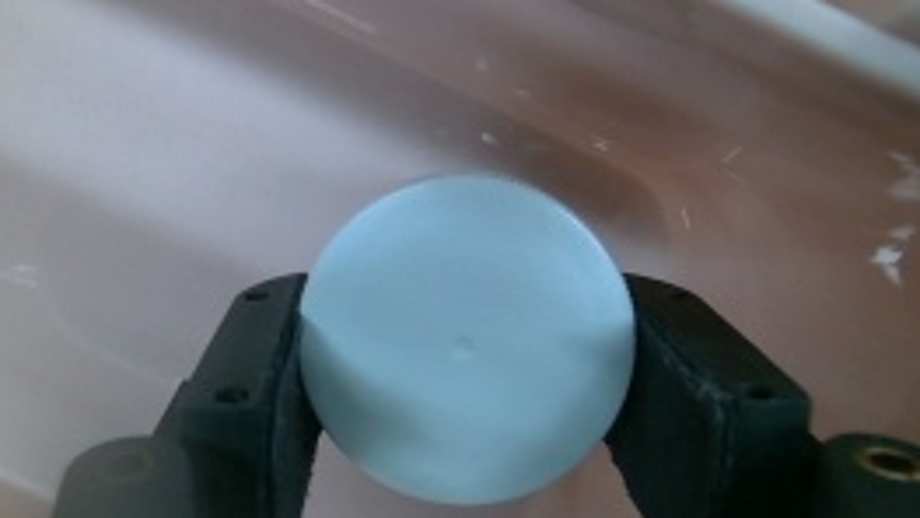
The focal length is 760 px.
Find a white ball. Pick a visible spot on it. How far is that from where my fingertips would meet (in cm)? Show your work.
Where the fingertips would meet: pixel (450, 348), depth ≈ 11.2 cm
White ball: pixel (466, 309), depth ≈ 9.0 cm
Ahead = object depth - fingertip depth = 9.0 - 11.2 = -2.2 cm
Right of the fingertips ≈ 0.0 cm
Down from the fingertips ≈ -0.6 cm
Distance = √(ahead² + right² + down²) = √((-2.2)² + 0.0² + (-0.6)²) = 2.3 cm
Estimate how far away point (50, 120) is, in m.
0.19
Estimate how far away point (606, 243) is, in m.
0.18
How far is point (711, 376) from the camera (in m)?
0.08
